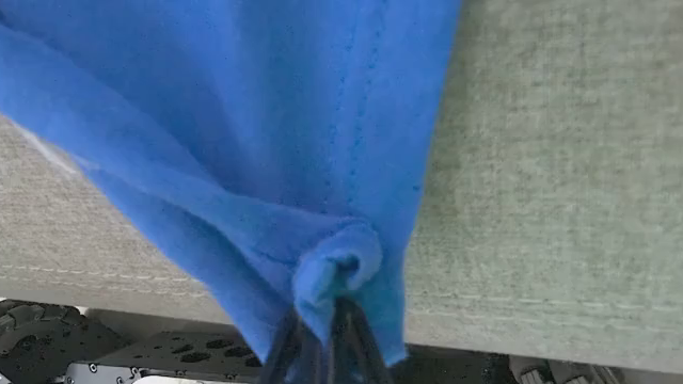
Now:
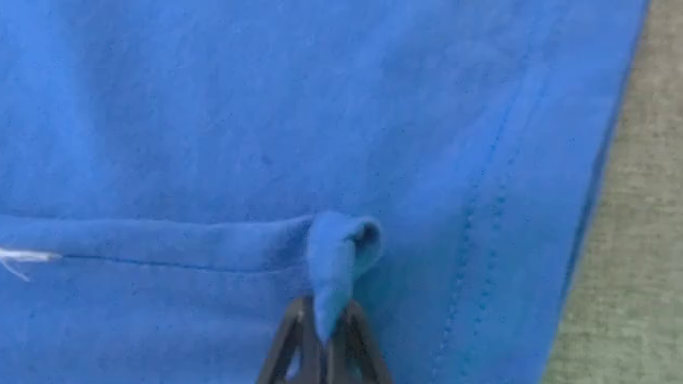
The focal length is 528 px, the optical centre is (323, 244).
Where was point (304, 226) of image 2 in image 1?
moved
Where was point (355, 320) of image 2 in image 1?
on the gripper
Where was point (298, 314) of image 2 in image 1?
moved
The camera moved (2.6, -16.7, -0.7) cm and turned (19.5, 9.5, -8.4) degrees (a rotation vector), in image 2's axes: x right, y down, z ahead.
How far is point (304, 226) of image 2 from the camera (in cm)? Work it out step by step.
Same point in image 1: it moved, so can't triangulate
Depth by eye ~ 9.8 cm
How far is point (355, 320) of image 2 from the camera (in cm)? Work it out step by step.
Same point in image 1: it moves with the camera, so can't triangulate
Depth by eye ~ 8.8 cm
